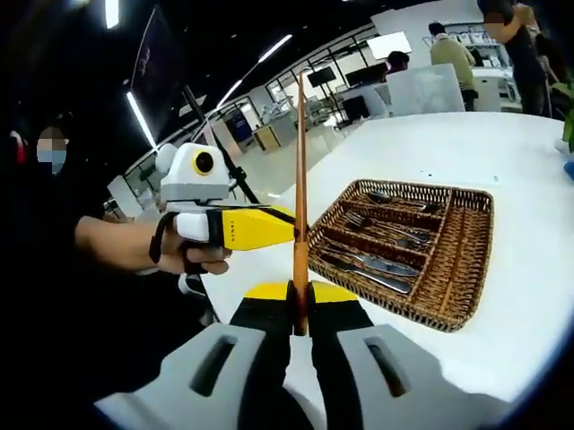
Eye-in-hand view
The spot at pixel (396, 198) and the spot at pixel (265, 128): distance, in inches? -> 205.0 in.
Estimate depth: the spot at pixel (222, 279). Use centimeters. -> 47.4 cm.
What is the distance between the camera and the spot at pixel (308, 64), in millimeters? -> 4933 mm.
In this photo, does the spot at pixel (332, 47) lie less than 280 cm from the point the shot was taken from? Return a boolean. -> False
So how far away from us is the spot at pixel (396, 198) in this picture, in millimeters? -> 407 mm.
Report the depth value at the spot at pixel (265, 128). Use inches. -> 199.7 in.
